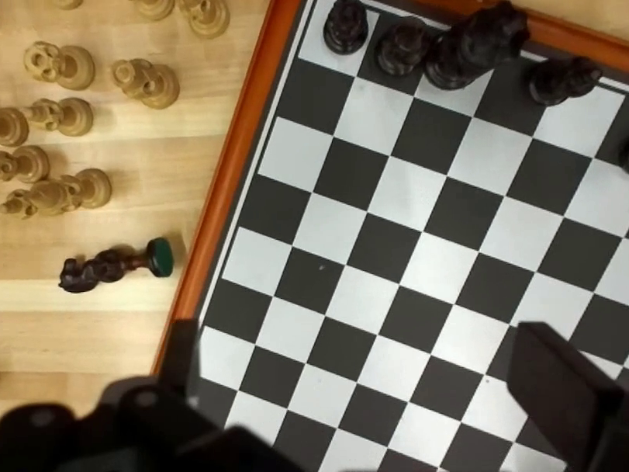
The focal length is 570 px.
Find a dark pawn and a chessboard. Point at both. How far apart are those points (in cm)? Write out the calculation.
Dark pawn: pixel (346, 26), depth ≈ 31.9 cm
Chessboard: pixel (428, 214), depth ≈ 38.1 cm
Offset across the image ≈ 11.8 cm
Depth offset = 38.1 − 31.9 = 6.2 cm
Distance = √(offset across the image² + depth offset²) = √(11.8² + 6.2²) = 13.3 cm
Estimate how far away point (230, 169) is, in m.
0.40
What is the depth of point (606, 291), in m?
0.38
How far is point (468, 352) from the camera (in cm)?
39.8
